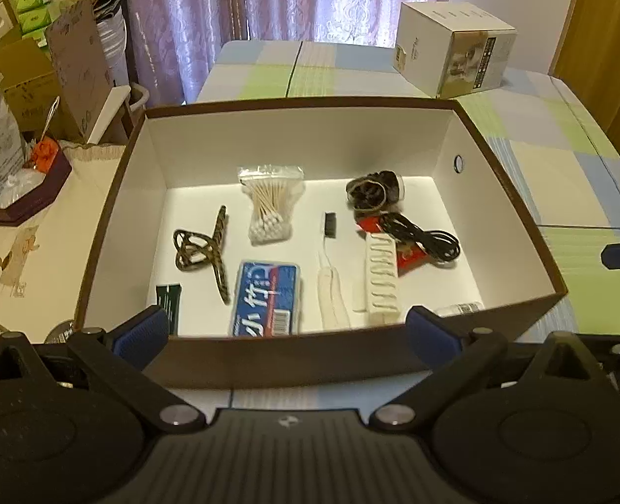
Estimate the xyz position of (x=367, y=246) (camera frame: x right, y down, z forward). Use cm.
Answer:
(5.3, -0.5, 33.6)

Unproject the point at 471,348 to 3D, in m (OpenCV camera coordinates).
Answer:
(0.042, 0.026, 0.088)

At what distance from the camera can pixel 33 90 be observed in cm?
76.5

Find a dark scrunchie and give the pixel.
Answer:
(374,192)

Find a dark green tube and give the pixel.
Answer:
(169, 303)

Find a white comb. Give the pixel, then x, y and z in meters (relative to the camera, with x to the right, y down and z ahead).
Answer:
(381,278), at (0.063, 0.024, 0.318)

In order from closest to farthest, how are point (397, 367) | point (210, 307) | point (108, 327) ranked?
point (108, 327)
point (397, 367)
point (210, 307)

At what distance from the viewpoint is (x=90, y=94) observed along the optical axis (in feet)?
3.259

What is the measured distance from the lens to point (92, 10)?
0.935 meters

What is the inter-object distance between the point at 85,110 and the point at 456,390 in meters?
1.259

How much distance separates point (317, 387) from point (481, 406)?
256 millimetres

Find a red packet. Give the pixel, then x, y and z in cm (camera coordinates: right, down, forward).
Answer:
(409, 257), at (10.1, 0.6, 36.6)

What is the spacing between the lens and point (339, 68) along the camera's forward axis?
2.007 feet

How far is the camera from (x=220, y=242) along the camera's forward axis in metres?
0.384

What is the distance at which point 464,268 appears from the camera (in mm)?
379

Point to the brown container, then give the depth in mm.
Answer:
[295, 362], 244 mm

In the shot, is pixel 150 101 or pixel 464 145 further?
pixel 150 101

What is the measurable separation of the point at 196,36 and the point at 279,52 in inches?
39.17

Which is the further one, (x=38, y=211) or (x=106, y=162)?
(x=106, y=162)

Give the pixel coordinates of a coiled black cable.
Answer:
[428, 241]

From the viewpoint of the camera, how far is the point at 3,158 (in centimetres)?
72.6

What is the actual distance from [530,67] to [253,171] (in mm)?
847

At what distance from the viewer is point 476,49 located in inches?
19.86
